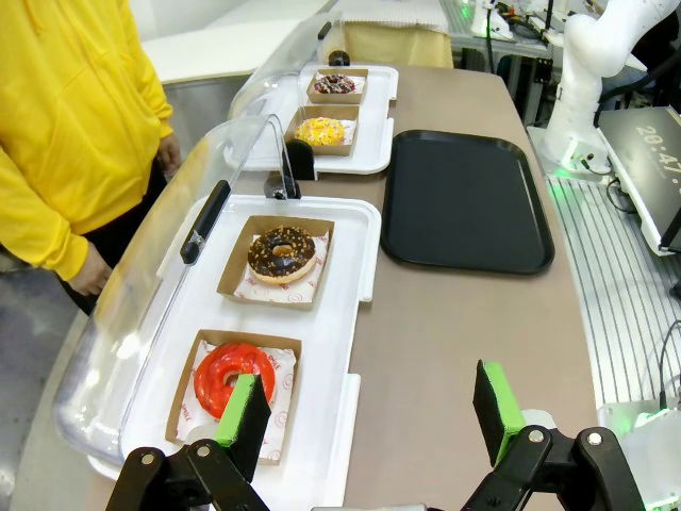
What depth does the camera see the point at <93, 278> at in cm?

~57.8 centimetres.

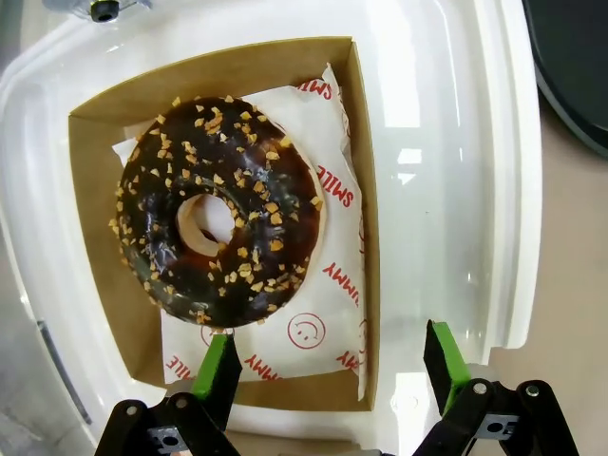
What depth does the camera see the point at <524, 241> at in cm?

~11.1 centimetres.

